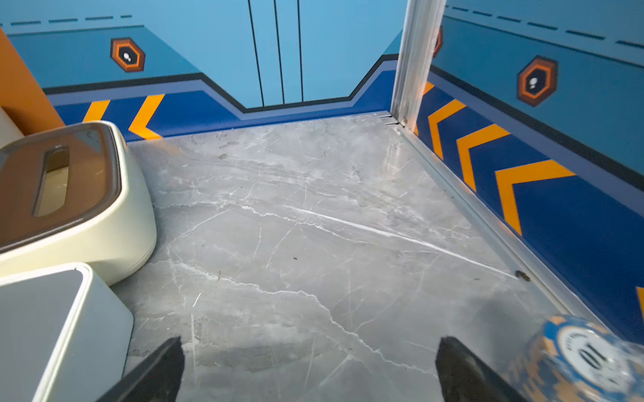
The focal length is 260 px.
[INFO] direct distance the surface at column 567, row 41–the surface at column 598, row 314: 251 mm
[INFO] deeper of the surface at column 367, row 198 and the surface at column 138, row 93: the surface at column 138, row 93
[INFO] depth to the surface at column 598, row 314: 265 mm
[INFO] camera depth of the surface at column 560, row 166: 285 mm
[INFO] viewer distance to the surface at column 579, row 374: 130 mm
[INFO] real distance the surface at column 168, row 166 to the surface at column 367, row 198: 280 mm
